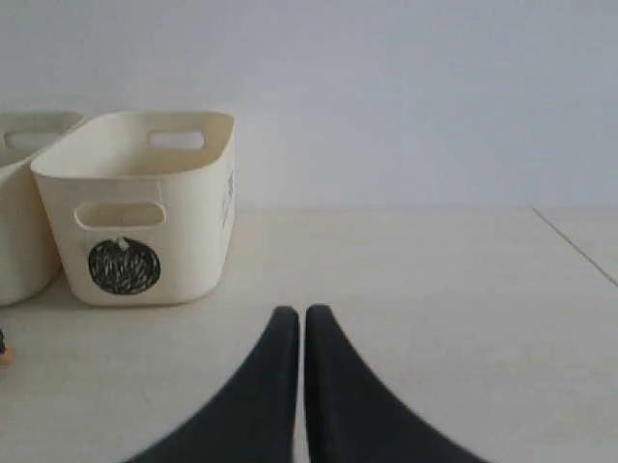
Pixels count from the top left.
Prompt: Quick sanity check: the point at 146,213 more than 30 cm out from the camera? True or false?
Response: True

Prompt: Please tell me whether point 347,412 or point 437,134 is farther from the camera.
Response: point 437,134

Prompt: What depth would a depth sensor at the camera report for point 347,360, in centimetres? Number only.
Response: 8.9

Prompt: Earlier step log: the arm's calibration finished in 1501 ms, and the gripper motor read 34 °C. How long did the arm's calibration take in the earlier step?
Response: The arm's calibration took 1501 ms.

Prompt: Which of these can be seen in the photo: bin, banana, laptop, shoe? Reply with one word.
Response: Bin

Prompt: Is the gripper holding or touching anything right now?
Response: No, the gripper isn't holding or touching anything.

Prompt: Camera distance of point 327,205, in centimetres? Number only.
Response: 69.4

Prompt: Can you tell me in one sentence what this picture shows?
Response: Two cream-colored bins with cut-out handles sit at the left of a pale flat surface in front of a plain light wall, with dark gripper fingers reaching in from the bottom.

